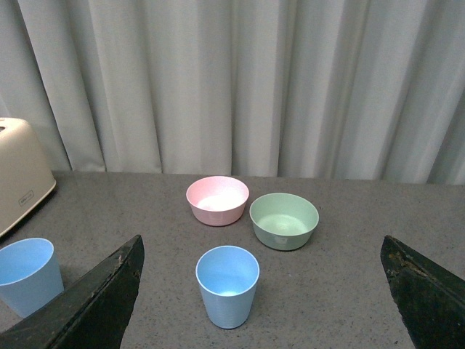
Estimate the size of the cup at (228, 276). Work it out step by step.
Actual size ≈ 9.8 cm
Opposite edges: (220, 246), (242, 323)
Apparent size = sqrt((242 - 220)^2 + (323 - 246)^2) = 80 px
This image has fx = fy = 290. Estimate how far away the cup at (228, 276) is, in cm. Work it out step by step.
Distance = focal length * actual size / apparent size = 290 * 9.8 / 80 = 35.5 cm
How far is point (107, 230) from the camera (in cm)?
52.9
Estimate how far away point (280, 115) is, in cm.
64.1
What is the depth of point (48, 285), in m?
0.367
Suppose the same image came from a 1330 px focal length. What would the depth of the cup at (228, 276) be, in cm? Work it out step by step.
Distance = focal length * actual size / apparent size = 1330 * 9.8 / 80 = 162.9 cm
